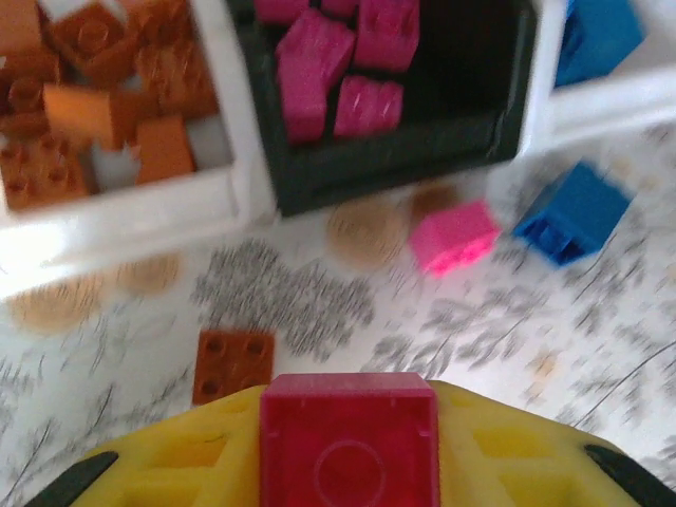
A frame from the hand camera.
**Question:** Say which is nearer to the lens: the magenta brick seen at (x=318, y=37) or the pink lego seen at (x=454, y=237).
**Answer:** The pink lego.

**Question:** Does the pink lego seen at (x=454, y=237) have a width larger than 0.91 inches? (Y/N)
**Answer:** Y.

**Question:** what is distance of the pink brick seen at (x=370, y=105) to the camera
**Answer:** 8.1 inches.

